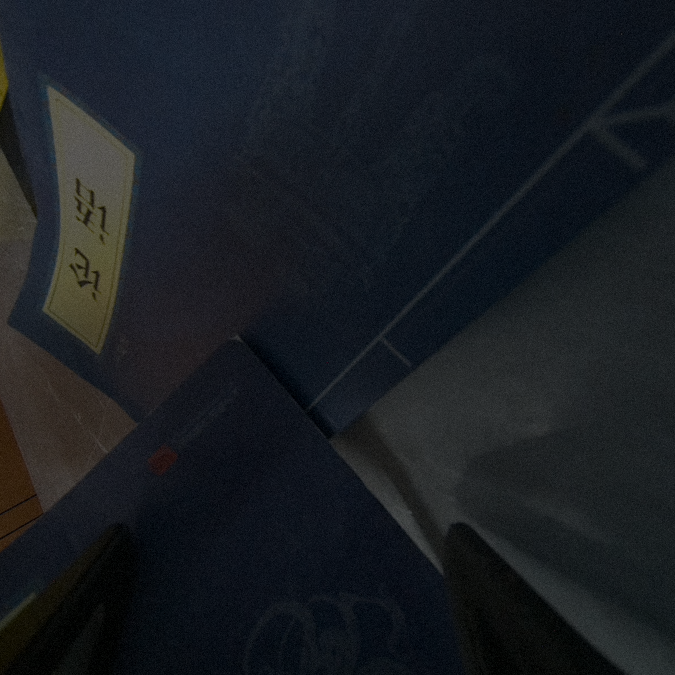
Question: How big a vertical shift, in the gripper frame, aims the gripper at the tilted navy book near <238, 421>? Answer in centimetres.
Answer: up by 2 centimetres

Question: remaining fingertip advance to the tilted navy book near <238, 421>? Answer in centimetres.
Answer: 2 centimetres

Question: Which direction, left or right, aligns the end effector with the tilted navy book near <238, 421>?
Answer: left

